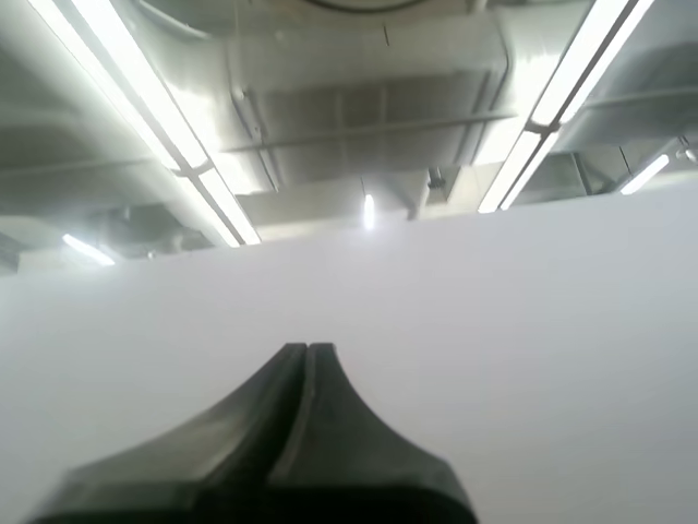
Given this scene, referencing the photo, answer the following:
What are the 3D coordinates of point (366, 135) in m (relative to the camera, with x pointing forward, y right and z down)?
(1.581, 0.038, -0.465)

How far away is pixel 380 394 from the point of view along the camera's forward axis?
523 millimetres

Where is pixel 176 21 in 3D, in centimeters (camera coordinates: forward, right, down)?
(108.3, -46.6, -61.8)

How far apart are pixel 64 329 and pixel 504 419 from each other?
624mm

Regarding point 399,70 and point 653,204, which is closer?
point 653,204

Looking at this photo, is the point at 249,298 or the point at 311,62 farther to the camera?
the point at 311,62

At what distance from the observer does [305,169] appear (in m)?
1.74

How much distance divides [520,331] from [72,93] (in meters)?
1.50

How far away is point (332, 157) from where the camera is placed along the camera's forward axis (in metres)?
1.68

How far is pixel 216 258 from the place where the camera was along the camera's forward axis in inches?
26.24

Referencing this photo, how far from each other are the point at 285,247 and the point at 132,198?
1.55 m

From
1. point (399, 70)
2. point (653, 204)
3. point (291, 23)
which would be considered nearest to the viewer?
point (653, 204)

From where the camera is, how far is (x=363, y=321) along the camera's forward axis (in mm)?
570

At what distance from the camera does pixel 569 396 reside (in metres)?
0.52

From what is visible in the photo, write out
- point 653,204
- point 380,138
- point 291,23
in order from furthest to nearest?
point 380,138, point 291,23, point 653,204

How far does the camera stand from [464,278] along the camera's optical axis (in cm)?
58.8

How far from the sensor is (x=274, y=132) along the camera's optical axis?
151.4 cm

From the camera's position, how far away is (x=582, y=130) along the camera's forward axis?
1.88 meters

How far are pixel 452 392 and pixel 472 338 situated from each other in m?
0.07

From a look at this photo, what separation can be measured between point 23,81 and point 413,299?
4.633 feet

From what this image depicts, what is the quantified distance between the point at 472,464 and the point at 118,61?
2.705 feet

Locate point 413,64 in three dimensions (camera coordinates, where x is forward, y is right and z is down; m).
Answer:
(1.289, 0.175, -0.598)
